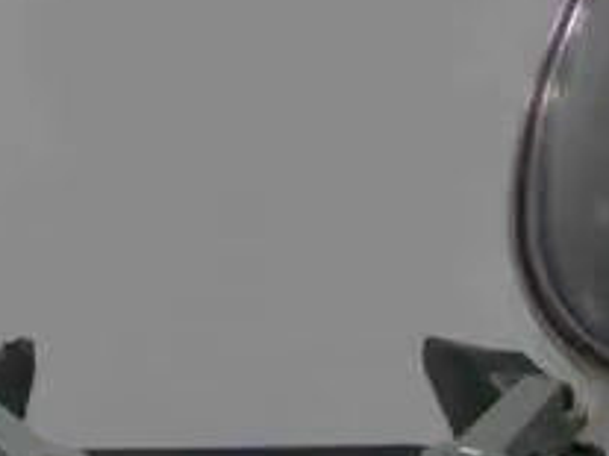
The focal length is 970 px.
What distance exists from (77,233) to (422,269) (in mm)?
220

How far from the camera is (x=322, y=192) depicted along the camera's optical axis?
61.4 cm

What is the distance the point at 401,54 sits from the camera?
0.592 metres

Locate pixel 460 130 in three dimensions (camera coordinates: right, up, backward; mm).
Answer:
(94, 61, -610)

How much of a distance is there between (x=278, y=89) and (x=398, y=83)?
0.241 ft

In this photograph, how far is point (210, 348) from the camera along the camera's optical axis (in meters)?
0.640

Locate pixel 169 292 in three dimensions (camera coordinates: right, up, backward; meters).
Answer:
(-0.089, -0.041, -0.627)

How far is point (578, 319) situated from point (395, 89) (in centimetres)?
31.6

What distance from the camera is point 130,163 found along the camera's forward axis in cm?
59.9

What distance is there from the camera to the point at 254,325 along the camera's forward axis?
63.7 centimetres

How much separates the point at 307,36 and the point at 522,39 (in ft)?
0.425

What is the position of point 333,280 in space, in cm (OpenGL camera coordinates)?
(1.6, -3.2, -63.3)

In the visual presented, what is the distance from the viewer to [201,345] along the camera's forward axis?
63.9 cm

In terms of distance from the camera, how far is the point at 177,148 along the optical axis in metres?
0.598

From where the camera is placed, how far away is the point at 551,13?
59.2 cm

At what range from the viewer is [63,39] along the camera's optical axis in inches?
22.51
